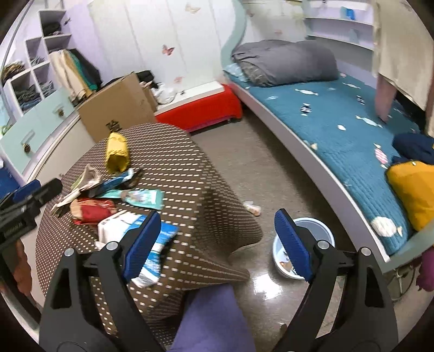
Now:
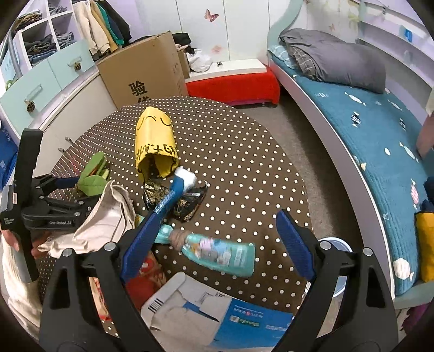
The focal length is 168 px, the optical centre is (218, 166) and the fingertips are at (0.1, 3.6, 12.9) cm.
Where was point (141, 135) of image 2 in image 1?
[107, 148]
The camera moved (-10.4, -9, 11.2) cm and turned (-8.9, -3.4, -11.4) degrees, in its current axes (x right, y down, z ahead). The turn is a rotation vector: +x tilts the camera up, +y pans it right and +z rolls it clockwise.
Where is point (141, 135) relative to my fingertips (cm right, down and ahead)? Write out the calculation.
Same point in image 1: (107, 148)
Lens distortion: too large to triangulate
Depth: about 18.2 cm
Right of the camera: about -9.1 cm
Down from the camera: about -3.7 cm
From the fingertips = (right, down, depth) - fingertips = (-9.1, -3.7, 18.2) - (0.1, 3.6, 12.9) = (-9.2, -7.3, 5.3) cm
Is that point where the fingertips would close? no
